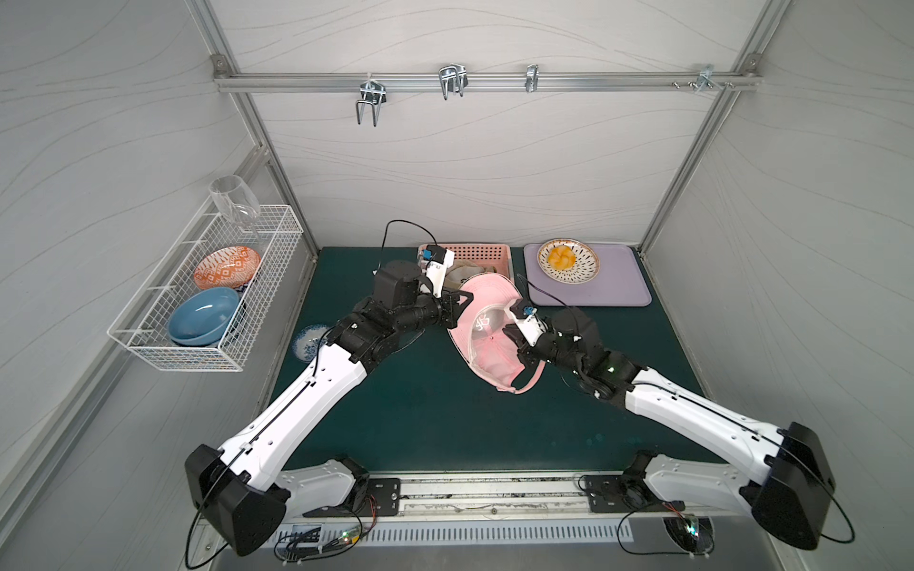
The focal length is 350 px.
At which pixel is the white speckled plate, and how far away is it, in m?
(585, 269), 1.164 m
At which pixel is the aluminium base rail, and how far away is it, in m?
(433, 498), 0.760 m
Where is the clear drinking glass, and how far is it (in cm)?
(246, 210), 69.8 cm
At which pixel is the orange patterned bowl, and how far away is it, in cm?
(241, 263), 73.2 cm
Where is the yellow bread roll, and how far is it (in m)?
(561, 257), 1.166 m
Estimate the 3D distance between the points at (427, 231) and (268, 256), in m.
0.325
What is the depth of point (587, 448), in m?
0.821
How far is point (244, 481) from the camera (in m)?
0.383
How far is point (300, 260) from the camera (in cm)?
122.5
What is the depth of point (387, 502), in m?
0.740
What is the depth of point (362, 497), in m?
0.679
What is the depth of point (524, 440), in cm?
82.5
